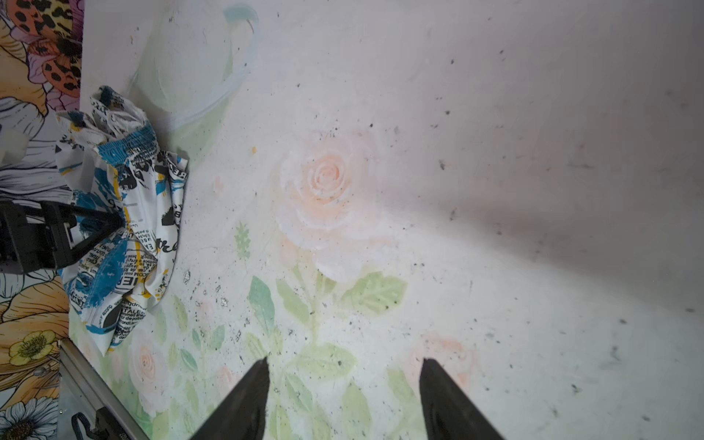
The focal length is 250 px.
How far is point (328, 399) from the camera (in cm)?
20.4
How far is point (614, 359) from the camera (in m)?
0.123
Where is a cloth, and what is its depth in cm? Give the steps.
Pixel: (125, 178)
Endpoints: (118, 94), (129, 332)
Apparent span = √((129 - 118)² + (332 - 94)²) = 238 px
Actual span ≈ 27.8 cm
Depth = focal length · actual span / apparent span = 250 · 27.8 / 238 = 29.2 cm
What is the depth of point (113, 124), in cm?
29.7
